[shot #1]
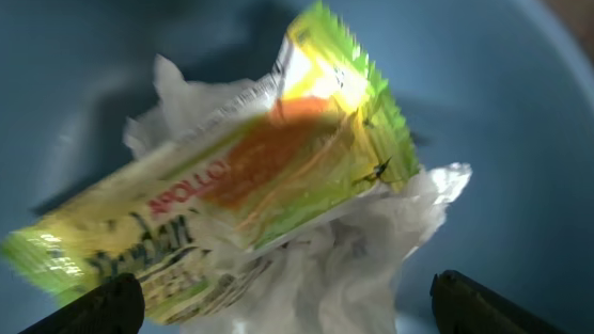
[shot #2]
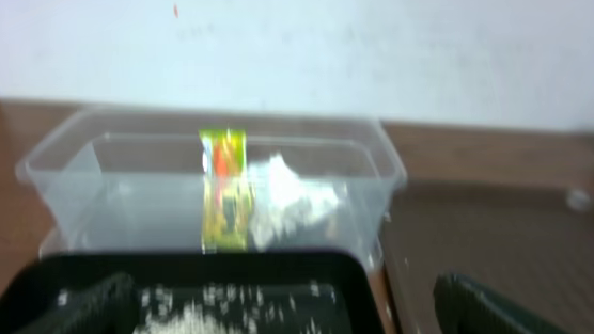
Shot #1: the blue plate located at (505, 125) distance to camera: 9.3 cm.
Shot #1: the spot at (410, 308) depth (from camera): 12.5 cm.
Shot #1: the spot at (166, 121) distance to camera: 12.7 cm.
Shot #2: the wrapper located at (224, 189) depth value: 27.4 cm.
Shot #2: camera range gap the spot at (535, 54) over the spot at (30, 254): 24.9 cm.
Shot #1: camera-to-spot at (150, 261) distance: 9.9 cm.
